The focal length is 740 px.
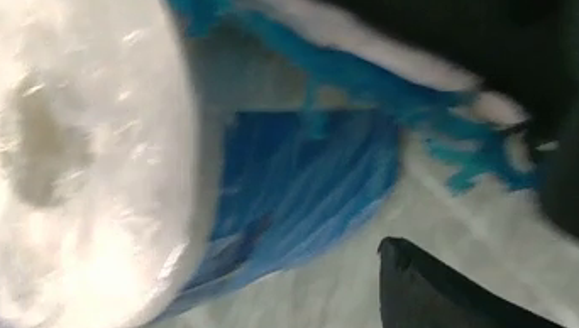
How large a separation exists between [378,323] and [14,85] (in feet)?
0.472

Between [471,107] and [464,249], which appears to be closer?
[471,107]

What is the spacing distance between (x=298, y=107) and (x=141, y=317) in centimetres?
6.4

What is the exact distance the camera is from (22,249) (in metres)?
0.189

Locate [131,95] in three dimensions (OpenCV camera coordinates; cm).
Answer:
(-3.6, -1.5, 16.3)

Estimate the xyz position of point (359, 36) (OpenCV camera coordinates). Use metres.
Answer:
(0.008, -0.015, 0.087)

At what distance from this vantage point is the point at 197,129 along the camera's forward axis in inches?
6.12

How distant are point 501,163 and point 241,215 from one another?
0.299ft

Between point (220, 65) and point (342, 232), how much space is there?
0.306ft

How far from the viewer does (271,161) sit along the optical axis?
0.575 feet

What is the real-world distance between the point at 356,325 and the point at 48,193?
12.4 cm

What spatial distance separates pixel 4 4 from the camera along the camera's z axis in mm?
182

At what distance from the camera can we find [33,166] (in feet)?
0.602

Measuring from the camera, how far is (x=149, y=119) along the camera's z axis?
0.161 meters

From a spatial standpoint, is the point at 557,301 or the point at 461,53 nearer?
the point at 461,53

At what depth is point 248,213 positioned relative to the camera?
0.568 ft

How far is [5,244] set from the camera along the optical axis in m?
0.192

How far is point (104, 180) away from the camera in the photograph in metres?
0.170

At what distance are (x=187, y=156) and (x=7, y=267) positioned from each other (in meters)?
0.072

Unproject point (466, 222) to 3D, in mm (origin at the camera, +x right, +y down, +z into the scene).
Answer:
(54, 18, 235)
